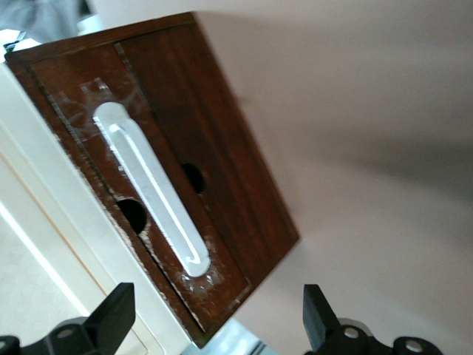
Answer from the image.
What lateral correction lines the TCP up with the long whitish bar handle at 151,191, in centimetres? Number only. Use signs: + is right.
-7.8

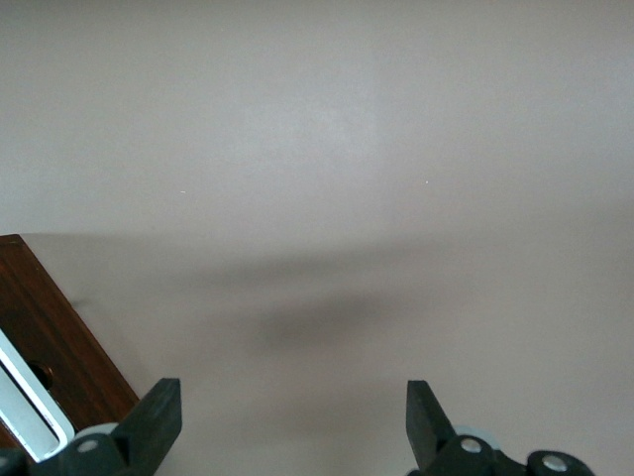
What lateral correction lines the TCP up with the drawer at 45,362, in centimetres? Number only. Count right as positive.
-31.7

